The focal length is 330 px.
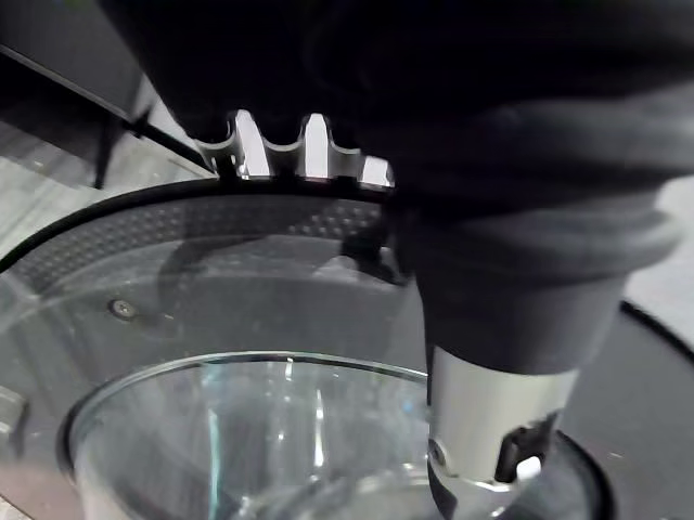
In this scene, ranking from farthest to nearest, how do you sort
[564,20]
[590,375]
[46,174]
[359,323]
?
1. [46,174]
2. [590,375]
3. [359,323]
4. [564,20]

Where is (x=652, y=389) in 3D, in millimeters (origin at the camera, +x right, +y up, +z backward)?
(154, -62, -168)

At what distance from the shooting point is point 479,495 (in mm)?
88

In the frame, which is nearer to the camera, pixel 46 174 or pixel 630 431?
pixel 630 431

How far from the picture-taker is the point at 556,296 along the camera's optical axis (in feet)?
0.188

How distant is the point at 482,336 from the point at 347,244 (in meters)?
0.064

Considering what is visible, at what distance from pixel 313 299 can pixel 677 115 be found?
109mm

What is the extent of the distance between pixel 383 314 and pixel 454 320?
0.211ft

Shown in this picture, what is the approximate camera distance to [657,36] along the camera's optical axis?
0.113 ft

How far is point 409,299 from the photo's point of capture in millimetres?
127

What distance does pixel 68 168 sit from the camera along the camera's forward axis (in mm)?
855

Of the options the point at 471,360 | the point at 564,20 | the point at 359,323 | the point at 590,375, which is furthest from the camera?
the point at 590,375

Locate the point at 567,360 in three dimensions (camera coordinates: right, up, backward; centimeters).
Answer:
(4.3, -1.8, -6.6)

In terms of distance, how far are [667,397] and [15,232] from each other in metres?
1.001

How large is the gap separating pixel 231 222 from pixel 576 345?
0.145 metres

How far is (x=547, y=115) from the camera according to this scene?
0.043 meters

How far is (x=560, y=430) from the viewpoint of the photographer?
7.70 inches

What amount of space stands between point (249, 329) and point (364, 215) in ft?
0.236

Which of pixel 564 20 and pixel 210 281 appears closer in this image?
pixel 564 20

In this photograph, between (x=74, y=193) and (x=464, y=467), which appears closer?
(x=464, y=467)

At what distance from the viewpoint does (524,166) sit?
4.8 centimetres

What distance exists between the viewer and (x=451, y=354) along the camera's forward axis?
0.239 ft

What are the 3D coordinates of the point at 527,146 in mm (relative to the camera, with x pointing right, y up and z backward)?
(24, 17, -46)
